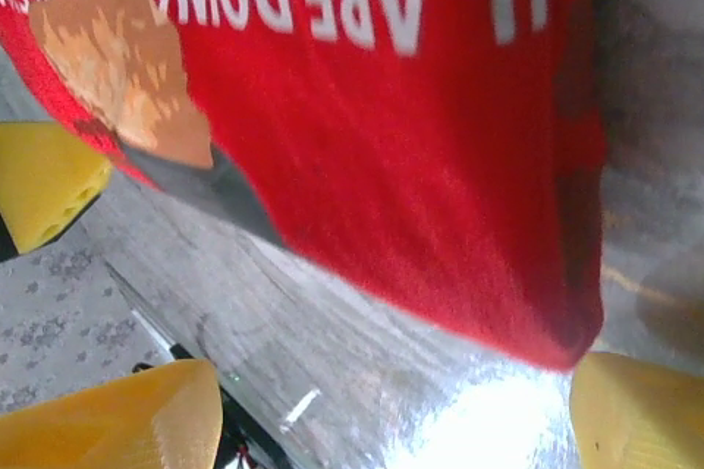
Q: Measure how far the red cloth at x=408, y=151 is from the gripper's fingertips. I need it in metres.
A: 0.051 metres.
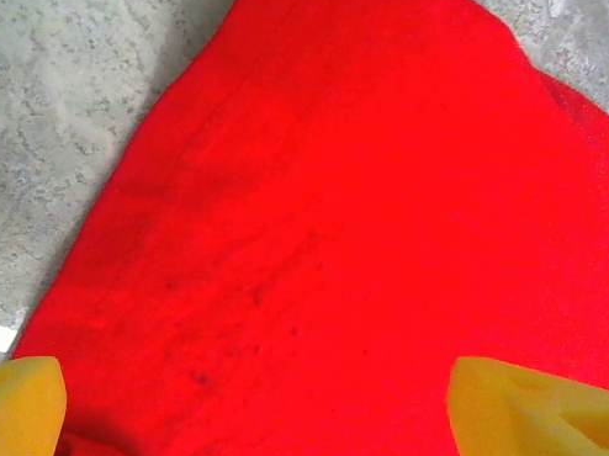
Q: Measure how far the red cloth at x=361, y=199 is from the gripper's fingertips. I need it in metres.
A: 0.091 metres.
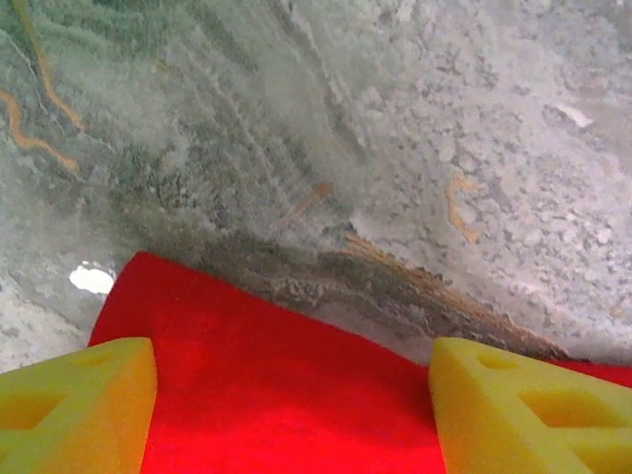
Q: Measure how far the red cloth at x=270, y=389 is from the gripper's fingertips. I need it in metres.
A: 0.007 metres.
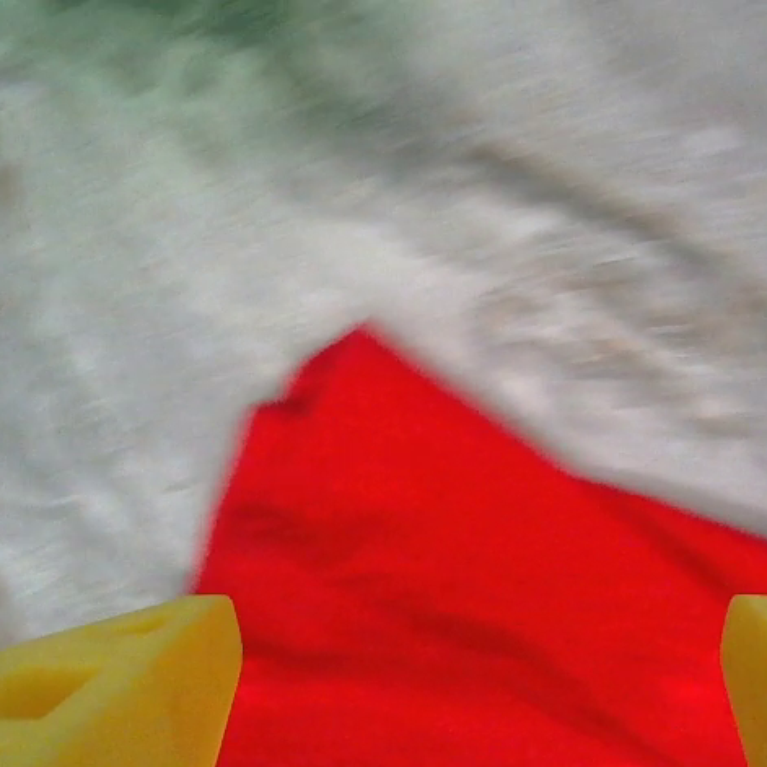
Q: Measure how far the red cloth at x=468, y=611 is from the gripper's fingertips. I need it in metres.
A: 0.144 metres.
